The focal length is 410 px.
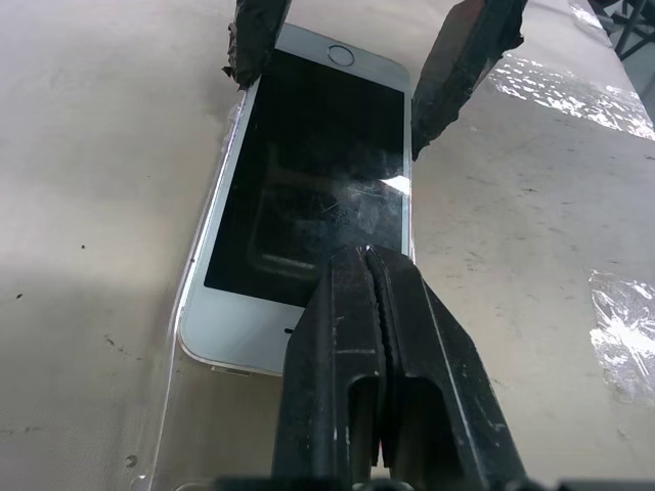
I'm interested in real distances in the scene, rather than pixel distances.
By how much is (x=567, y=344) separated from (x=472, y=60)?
0.086 m

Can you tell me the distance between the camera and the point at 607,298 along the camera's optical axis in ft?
0.417

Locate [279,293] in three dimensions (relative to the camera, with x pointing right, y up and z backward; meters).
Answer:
(-0.011, -0.011, -0.093)

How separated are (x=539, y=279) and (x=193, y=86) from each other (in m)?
0.129

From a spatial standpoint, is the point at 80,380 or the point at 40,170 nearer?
the point at 80,380

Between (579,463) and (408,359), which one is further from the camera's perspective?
(579,463)

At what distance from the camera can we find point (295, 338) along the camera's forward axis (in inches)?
2.93

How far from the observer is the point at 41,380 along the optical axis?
7.9 cm

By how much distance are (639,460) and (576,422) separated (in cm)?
1.6

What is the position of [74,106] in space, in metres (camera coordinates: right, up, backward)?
(-0.076, 0.042, -0.120)

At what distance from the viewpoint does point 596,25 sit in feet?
0.865

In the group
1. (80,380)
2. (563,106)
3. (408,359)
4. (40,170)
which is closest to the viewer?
(408,359)

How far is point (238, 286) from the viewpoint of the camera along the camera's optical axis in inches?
3.61

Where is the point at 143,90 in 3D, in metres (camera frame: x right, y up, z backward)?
(-0.060, 0.051, -0.130)

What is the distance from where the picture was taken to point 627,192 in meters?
0.162

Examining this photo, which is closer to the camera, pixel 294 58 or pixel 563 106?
pixel 294 58

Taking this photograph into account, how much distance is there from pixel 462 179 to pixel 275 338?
0.092 m

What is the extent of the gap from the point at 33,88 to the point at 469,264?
14.1 cm

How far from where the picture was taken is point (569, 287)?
126 millimetres

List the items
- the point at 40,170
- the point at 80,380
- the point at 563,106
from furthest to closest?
the point at 563,106 → the point at 40,170 → the point at 80,380

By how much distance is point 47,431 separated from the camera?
0.244ft

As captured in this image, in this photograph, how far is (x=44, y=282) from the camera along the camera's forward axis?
9.0 cm

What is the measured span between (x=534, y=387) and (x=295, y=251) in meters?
0.071
